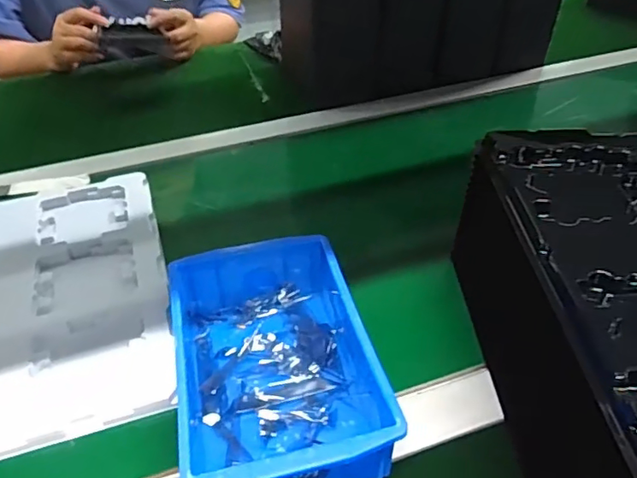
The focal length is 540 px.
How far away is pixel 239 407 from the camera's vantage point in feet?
1.27

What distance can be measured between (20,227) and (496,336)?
18.81 inches

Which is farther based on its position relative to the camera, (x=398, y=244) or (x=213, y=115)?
(x=213, y=115)

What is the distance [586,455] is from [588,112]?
1.997 ft

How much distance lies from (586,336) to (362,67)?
22.38 inches

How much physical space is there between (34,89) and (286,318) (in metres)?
0.67

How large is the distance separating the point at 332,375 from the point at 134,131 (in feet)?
1.75

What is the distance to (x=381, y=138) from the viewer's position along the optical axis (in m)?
0.70

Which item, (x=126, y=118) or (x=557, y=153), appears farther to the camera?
(x=126, y=118)

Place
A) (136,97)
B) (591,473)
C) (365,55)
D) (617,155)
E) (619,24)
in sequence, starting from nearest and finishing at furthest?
(591,473) < (617,155) < (365,55) < (136,97) < (619,24)

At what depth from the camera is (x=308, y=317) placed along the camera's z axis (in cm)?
45.8

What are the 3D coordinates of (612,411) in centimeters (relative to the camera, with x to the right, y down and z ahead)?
(13.9, 8.2, 25.7)

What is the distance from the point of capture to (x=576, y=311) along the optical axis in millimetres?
295

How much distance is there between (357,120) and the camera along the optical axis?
73.6 centimetres

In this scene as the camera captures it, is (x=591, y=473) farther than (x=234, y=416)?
No

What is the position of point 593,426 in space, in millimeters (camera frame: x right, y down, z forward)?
(136, 93, 268)

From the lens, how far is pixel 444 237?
0.53m

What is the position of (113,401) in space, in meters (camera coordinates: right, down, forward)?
(-0.154, 0.122, 0.400)

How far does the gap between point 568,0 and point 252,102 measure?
2.400 feet

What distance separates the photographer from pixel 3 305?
0.47 meters

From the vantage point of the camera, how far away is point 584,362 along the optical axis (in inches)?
11.02

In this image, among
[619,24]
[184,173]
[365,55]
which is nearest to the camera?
[184,173]

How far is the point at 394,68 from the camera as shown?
2.569 ft
